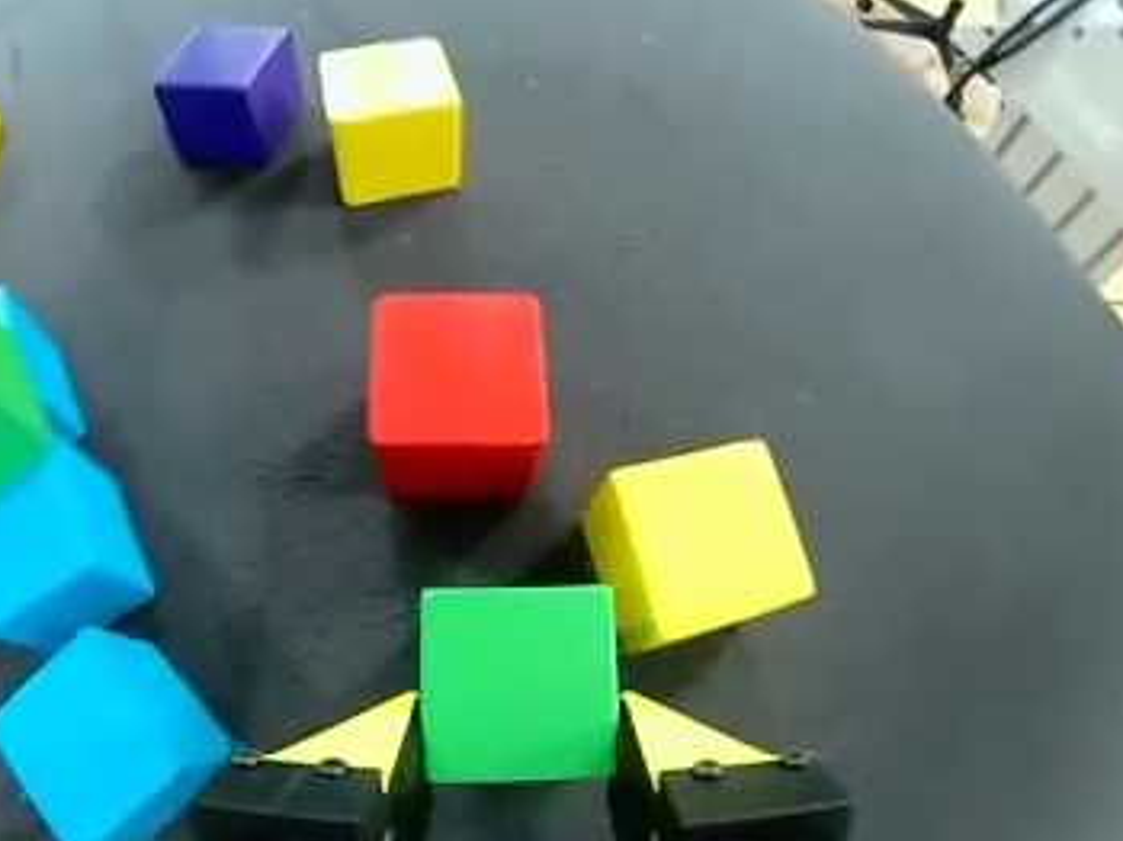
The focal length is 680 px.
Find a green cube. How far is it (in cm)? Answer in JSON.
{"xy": [521, 659], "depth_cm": 10.0}
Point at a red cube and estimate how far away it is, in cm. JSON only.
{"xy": [457, 386], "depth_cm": 11.6}
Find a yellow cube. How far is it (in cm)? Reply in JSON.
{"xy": [697, 553], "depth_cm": 11.0}
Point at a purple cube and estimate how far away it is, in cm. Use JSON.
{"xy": [226, 88], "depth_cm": 14.2}
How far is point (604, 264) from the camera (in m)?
0.166
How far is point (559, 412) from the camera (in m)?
0.150
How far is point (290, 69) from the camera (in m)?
0.163
